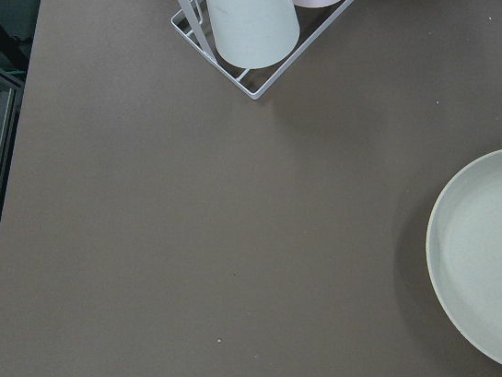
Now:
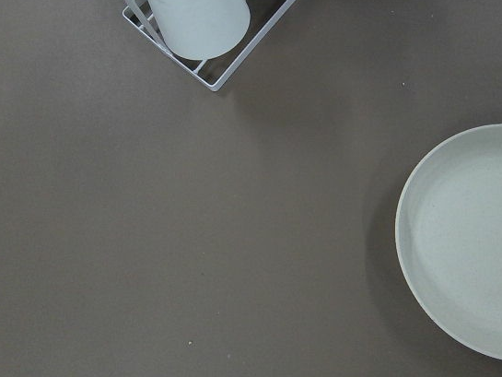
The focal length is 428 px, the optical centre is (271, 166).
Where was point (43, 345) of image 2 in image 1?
[76, 334]
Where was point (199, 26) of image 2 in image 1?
[255, 37]
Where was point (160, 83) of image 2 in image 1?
[203, 88]
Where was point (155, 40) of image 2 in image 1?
[201, 47]
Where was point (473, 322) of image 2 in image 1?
[498, 336]
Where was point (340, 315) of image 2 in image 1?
[367, 322]
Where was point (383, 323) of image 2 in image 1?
[409, 332]
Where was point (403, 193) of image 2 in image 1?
[435, 208]
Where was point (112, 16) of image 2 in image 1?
[160, 22]
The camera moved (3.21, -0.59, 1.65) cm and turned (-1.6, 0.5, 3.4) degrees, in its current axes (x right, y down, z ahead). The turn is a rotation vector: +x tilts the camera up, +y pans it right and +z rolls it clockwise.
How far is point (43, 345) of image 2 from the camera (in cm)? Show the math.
Match in image 1: (76, 334)
Lens distortion: small
Without the rotation = (76, 334) rotated by (1.6, -0.5, -3.4) degrees = (84, 332)
Disparity in x = 84 - 43 = 41 px
Pixels from centre = 84 - 271 = -187 px
Depth = (focal length · move right - pixels from centre · move ahead) / disparity = (428 · 3.21 - (-187) · 1.65) / 41 = (1373.88 - (-308.55)) / 41 = 1682.43 / 41 = 41.0 cm
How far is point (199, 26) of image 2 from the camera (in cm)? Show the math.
Match in image 1: (255, 37)
Lens distortion: small
Without the rotation = (255, 37) rotated by (1.6, -0.5, -3.4) degrees = (243, 25)
Disparity in x = 243 - 199 = 44 px
Pixels from centre = 243 - 271 = -28 px
Depth = (focal length · move right - pixels from centre · move ahead) / disparity = (428 · 3.21 - (-28) · 1.65) / 44 = (1373.88 - (-46.2)) / 44 = 1420.08 / 44 = 32.3 cm
